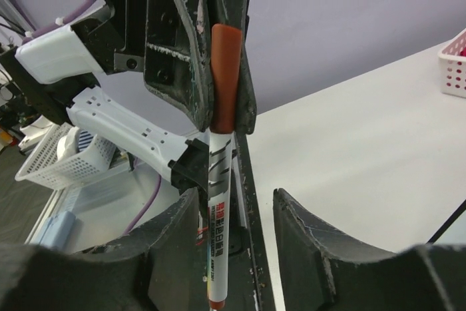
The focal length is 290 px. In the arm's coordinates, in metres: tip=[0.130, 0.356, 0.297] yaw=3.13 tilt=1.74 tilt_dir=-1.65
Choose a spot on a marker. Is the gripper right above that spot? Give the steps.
Marker: at (225, 35)
Going straight down, the gripper lands at: (235, 193)
Offset right in the picture ≈ 0.024 m (as if seen from straight overhead; perspective puts the point's pixel left of the landing spot)
Offset up in the picture ≈ 0.014 m
Picture right, in the arm's axes = (cos(yaw), sin(yaw)) = (cos(3.13), sin(3.13)) = (-1.000, 0.012)
Picture up, in the arm's axes = (-sin(yaw), cos(yaw)) = (-0.012, -1.000)
Move = offset right · picture right + offset up · picture up = 0.024 · (-1.000, 0.012) + 0.014 · (-0.012, -1.000) = (-0.024, -0.014) m
Goal = tip + move = (0.130, 0.356) + (-0.024, -0.014) = (0.106, 0.342) m
Distance to move = √((-0.024)² + (-0.014)²) = 0.028 m
Lined up (within 0.02 m)? 0.028 ≥ 0.02, so no
